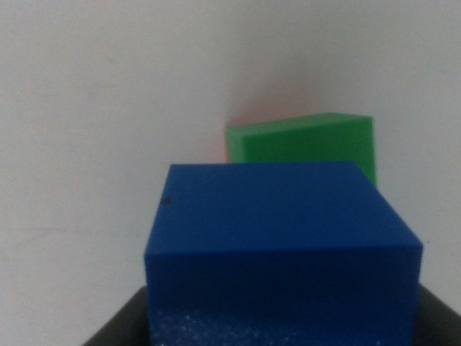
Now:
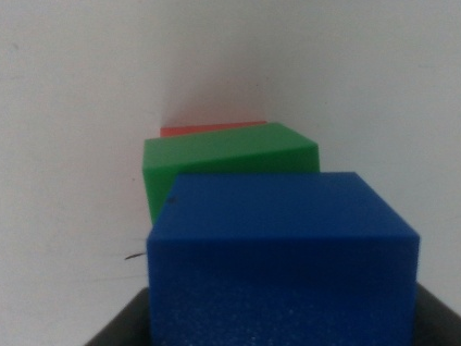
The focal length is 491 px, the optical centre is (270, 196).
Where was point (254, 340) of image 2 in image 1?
moved
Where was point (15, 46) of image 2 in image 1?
[109, 59]
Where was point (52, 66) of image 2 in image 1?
[138, 76]
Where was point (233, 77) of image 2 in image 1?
[284, 83]
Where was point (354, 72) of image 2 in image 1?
[386, 77]
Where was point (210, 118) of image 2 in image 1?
[265, 117]
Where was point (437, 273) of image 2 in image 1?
out of view
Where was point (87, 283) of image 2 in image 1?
hidden
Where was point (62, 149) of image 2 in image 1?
[144, 145]
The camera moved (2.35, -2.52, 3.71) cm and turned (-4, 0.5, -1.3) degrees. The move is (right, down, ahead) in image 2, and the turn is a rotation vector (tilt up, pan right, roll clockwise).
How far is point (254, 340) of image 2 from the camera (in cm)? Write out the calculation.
Match in image 1: it moved, so can't triangulate
Depth by eye ~ 9.4 cm
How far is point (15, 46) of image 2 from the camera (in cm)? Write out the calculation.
Match in image 1: (109, 59)
Lens distortion: small
Corrected for the turn = (109, 59) rotated by (4, -0.5, 1.3) degrees = (104, 17)
Shift in x = 104 - 15 = 89 px
Pixels from centre = 104 - 270 = -166 px
Depth = (focal length * move right - pixels from centre * move ahead) / shift = (491 * 2.35 - (-166) * 3.71) / 89 = (1153.85 - (-615.86)) / 89 = 1769.71 / 89 = 19.9 cm
